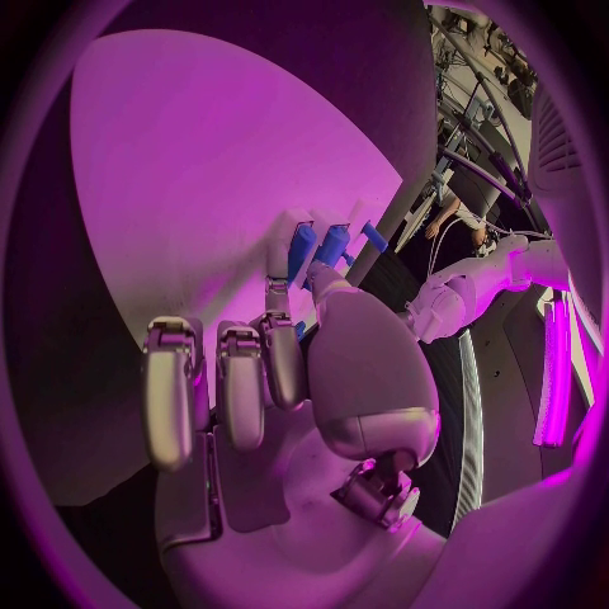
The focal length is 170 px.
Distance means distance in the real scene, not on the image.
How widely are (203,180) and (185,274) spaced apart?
0.044 meters

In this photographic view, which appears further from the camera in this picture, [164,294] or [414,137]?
[414,137]

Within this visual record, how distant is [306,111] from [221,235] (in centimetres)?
7.4

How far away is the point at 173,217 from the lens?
0.202ft

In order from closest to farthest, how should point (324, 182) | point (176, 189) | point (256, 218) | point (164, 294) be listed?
point (176, 189) → point (164, 294) → point (256, 218) → point (324, 182)

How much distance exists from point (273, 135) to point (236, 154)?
2.1cm

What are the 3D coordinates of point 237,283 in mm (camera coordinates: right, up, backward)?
(-48, 12, -128)

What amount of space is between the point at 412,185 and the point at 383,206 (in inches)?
8.02

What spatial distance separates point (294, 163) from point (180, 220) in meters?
0.070

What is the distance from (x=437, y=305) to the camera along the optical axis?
28.1 centimetres

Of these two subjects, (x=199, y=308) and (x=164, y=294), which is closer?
(x=164, y=294)

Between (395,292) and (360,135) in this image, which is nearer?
(360,135)

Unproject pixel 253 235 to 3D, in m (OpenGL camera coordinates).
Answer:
(-0.031, 0.036, -0.108)

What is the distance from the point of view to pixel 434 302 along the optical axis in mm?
287

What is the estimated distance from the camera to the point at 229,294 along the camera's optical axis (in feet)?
0.418

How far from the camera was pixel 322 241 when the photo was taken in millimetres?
143

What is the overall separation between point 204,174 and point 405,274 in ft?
7.957

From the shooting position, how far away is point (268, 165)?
3.22 inches

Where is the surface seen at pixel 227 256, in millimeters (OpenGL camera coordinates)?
(-46, 24, -103)

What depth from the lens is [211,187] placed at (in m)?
0.067

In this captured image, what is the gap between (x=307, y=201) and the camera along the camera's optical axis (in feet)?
0.409

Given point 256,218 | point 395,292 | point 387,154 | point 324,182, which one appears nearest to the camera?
point 256,218

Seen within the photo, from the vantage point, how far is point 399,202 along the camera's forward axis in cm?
35.1
